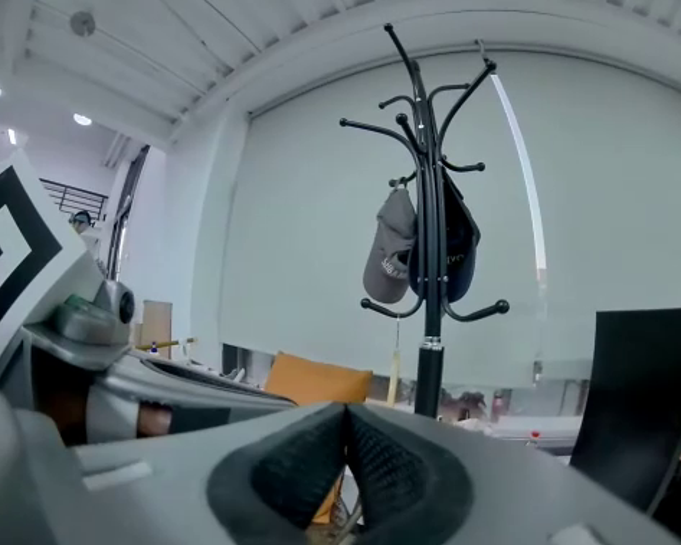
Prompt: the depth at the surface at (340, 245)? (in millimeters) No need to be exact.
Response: approximately 1023 mm

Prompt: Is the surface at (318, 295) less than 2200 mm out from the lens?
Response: yes

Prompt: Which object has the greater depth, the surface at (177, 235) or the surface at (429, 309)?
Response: the surface at (177, 235)

